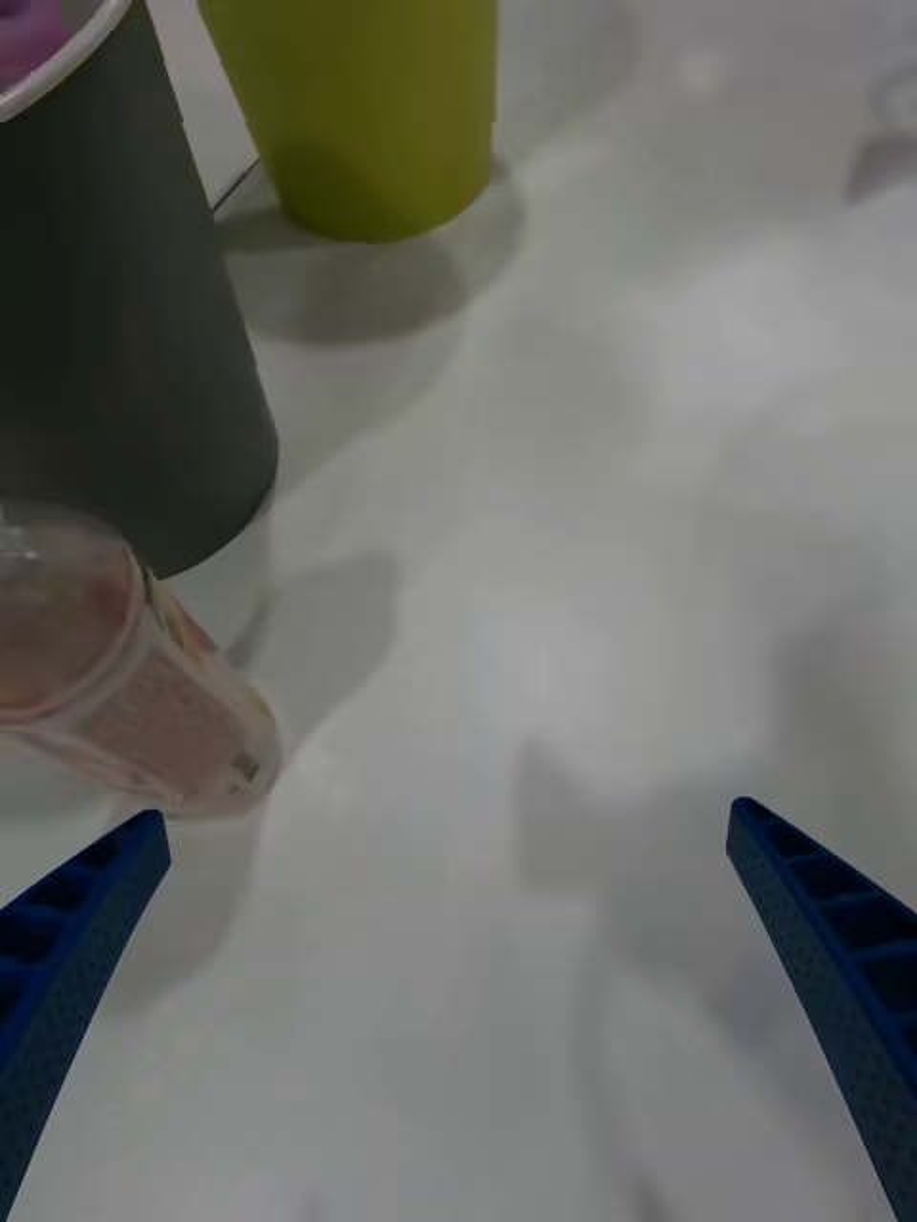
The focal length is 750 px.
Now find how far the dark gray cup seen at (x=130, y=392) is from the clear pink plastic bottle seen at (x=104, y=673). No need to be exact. About 0.13 m apart.
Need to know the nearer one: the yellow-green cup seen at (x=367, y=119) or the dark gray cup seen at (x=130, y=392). Should be the dark gray cup.
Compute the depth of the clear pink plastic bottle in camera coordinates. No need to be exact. Approximately 0.21 m.
